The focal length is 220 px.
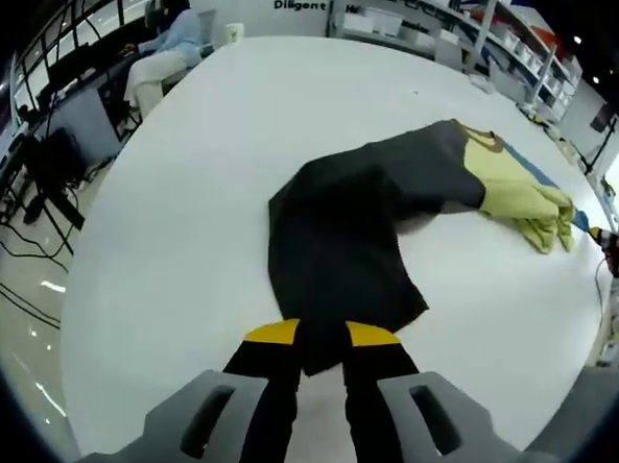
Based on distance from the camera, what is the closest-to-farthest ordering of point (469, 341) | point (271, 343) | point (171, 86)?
point (271, 343)
point (469, 341)
point (171, 86)

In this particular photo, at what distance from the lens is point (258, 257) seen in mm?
151

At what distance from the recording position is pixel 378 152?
20.4 cm

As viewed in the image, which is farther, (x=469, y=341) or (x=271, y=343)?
(x=469, y=341)

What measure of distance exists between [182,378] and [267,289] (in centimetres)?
8.8

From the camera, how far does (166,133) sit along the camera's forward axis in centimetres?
22.4

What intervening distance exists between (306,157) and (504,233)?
239 mm

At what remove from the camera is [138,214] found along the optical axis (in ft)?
0.527

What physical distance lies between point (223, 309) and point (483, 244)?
233 millimetres

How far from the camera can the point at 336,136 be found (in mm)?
230

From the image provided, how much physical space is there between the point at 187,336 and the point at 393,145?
25.6cm

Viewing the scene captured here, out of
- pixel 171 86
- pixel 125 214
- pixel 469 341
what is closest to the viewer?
pixel 469 341

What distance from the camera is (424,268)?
0.505ft

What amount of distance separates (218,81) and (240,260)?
1.171ft

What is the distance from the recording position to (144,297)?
0.125 meters

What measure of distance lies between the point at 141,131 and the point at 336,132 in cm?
27.9

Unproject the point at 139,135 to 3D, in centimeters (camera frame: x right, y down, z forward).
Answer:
(-24.6, -13.6, 22.6)

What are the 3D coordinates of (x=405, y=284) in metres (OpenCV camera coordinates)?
(0.066, 0.037, 0.140)

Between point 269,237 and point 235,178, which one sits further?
point 235,178

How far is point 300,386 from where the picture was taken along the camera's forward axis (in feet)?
0.356

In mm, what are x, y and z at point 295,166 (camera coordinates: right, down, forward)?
(-13, -60, 200)

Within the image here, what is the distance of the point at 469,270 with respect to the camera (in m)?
0.154

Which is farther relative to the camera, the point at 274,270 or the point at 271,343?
the point at 274,270
